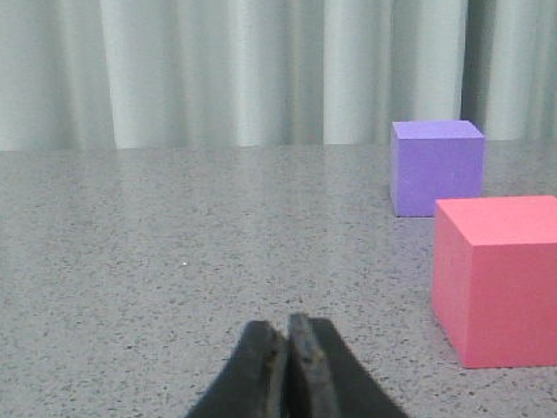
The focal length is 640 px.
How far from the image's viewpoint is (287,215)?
48.8 centimetres

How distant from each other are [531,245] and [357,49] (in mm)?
445

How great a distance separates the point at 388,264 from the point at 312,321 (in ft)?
0.942

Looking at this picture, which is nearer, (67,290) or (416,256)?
(67,290)

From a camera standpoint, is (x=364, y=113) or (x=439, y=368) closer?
(x=439, y=368)

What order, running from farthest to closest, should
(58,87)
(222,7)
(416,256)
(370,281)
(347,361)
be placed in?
(58,87) → (222,7) → (416,256) → (370,281) → (347,361)

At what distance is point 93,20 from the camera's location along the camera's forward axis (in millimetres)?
686

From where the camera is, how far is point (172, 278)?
38.7 cm

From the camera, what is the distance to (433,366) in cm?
29.0

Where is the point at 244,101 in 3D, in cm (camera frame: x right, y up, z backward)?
(-3.7, 11.5, -69.2)

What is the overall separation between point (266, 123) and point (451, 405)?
484 mm

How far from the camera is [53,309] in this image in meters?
0.356

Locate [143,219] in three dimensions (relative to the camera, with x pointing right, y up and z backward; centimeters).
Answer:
(-10.3, -0.8, -49.0)

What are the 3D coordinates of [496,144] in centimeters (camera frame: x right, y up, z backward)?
(22.7, 6.7, -67.0)

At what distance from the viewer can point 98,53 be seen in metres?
0.696

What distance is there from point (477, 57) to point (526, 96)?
67 millimetres

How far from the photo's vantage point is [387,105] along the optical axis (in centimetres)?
71.2

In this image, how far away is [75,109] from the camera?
73.2 cm

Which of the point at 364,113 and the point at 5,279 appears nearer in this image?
the point at 5,279

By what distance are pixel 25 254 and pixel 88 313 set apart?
0.107 meters

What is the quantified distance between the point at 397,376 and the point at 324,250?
0.480ft

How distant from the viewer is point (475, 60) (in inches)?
27.54

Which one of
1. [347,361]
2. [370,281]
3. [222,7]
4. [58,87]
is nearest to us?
[347,361]
